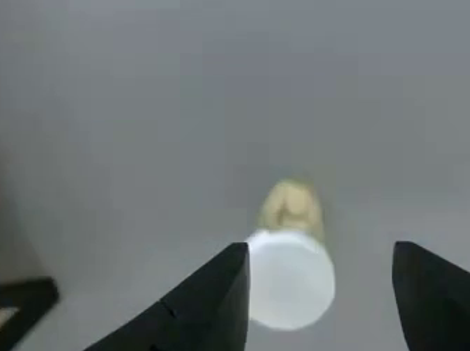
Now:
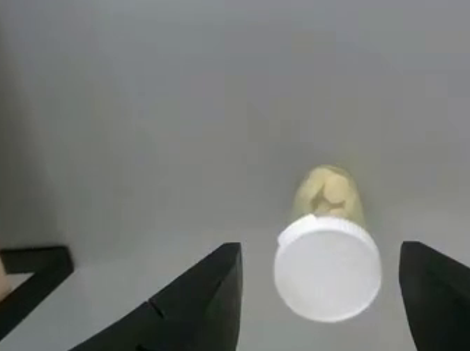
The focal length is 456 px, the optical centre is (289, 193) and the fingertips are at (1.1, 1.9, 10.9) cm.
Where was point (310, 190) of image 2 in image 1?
[273, 203]
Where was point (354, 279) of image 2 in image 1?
[311, 289]
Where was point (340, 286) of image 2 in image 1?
[299, 296]
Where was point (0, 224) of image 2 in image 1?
out of view
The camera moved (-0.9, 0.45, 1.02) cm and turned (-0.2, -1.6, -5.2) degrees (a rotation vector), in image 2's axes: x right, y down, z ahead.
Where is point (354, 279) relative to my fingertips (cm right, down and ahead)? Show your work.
Match in image 1: (311, 289)
Lens distortion: small
Without the rotation = (311, 289) rotated by (0.2, 1.6, 5.2) degrees = (315, 290)
Disparity in x = 315 - 354 = -39 px
Pixels from centre = 315 - 289 = 26 px
Depth = (focal length * move right - pixels from centre * move ahead) / disparity = (456 * (-0.9) - 26 * 1.02) / (-39) = (-410.4 - 26.52) / (-39) = -436.92 / (-39) = 11.2 cm
Right of the camera = (x - centre x) * depth / focal length = (354 - 289) * 11.2 / 456 = 1.6 cm
Down from the camera = (y - centre y) * depth / focal length = (279 - 193) * 11.2 / 456 = 2.1 cm
From the fingertips = (right, down, depth) - fingertips = (1.6, 2.1, 11.2) - (1.1, 1.9, 10.9) = (0.5, 0.2, 0.3) cm
Would closing now pinch that exact spot? yes
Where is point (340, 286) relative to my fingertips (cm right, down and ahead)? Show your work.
Match in image 1: (299, 296)
Lens distortion: small
Without the rotation = (299, 296) rotated by (0.2, 1.6, 5.2) degrees = (302, 295)
Disparity in x = 302 - 340 = -38 px
Pixels from centre = 302 - 289 = 13 px
Depth = (focal length * move right - pixels from centre * move ahead) / disparity = (456 * (-0.9) - 13 * 1.02) / (-38) = (-410.4 - 13.26) / (-38) = -423.66 / (-38) = 11.1 cm
Right of the camera = (x - centre x) * depth / focal length = (340 - 289) * 11.1 / 456 = 1.2 cm
Down from the camera = (y - centre y) * depth / focal length = (286 - 193) * 11.1 / 456 = 2.3 cm
From the fingertips = (right, down, depth) - fingertips = (1.2, 2.3, 11.1) - (1.1, 1.9, 10.9) = (0.1, 0.4, 0.2) cm
Would closing now pinch that exact spot? yes
